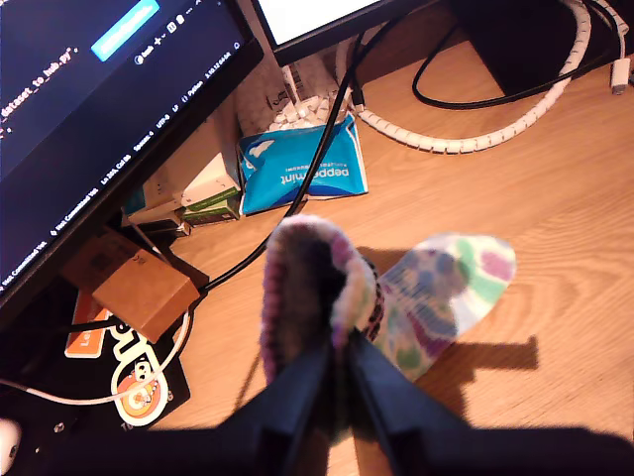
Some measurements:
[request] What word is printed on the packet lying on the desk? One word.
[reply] Peppermint
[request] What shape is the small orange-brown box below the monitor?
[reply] It is a rectangular box with flat sides.
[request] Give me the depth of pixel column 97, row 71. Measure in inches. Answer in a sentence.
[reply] It's about 9.9 inches away.
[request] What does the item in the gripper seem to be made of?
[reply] Soft, patterned fabric
